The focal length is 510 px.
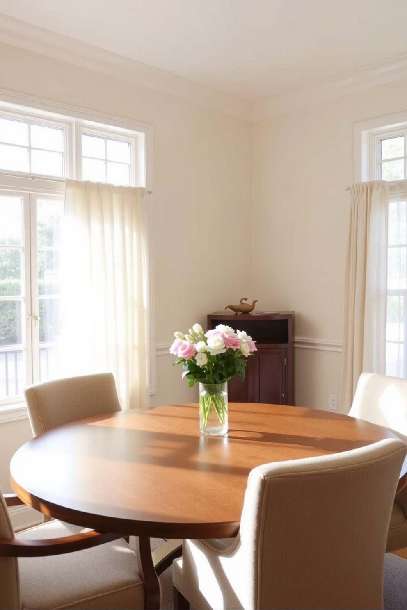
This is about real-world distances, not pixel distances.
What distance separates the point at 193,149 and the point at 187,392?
1980 millimetres

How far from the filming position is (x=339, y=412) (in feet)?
13.0

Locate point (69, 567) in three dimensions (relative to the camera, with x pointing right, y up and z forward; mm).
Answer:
(-446, -870, 1681)

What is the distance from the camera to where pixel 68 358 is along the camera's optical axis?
3.32 meters

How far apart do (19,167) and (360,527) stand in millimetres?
2889

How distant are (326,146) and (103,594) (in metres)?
3.52

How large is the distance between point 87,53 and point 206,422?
8.59 ft

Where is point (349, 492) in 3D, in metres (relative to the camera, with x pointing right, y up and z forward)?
(0.36, -0.47, 1.27)

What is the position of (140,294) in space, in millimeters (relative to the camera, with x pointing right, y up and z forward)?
(-459, 76, 3668)

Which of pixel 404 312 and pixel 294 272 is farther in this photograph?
pixel 294 272

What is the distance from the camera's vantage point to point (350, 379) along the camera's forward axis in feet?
12.3

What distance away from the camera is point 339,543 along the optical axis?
1300 mm

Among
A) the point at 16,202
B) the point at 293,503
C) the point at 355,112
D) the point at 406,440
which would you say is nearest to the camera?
the point at 293,503

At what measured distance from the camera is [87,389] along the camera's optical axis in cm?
266

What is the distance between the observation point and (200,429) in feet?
7.22

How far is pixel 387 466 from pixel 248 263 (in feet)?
11.1

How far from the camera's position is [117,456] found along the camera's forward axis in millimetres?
1896

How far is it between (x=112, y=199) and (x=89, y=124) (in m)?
0.56

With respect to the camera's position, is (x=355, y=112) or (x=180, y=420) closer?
(x=180, y=420)

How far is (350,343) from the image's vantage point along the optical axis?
3.77 meters

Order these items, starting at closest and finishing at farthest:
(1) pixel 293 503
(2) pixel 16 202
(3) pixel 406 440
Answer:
(1) pixel 293 503 < (3) pixel 406 440 < (2) pixel 16 202

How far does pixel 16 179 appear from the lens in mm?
3141

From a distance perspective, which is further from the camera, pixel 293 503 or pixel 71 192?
pixel 71 192
